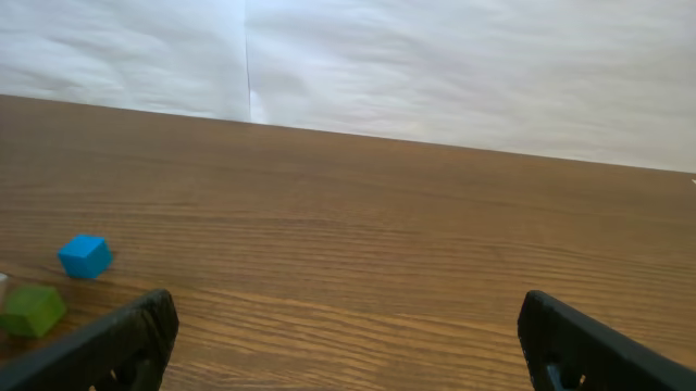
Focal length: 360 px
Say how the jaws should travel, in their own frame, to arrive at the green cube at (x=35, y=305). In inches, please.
Move the gripper 9.0 inches left, 4.6 inches down and 4.4 inches forward.

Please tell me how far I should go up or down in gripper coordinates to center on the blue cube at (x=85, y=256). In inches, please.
In gripper coordinates, the vertical correction needed to align with the blue cube at (x=85, y=256) is 4.5 inches down.

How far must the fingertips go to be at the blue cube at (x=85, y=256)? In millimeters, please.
I'd put it at 305 millimeters.

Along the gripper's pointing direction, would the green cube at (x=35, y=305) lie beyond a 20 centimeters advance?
no

